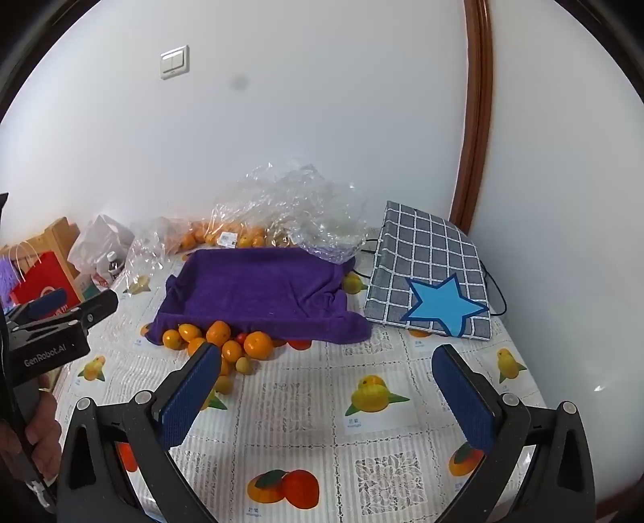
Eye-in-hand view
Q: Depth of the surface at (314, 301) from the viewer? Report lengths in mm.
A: 442 millimetres, roughly.
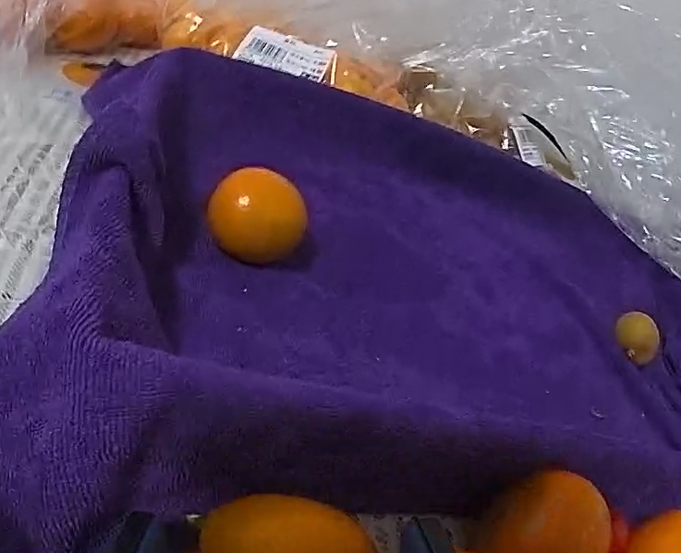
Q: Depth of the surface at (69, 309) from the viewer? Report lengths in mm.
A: 118 millimetres, roughly.
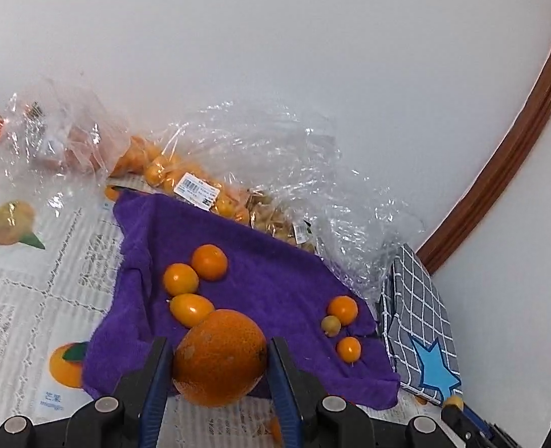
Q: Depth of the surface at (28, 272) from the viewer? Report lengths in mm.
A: 206 millimetres, roughly.
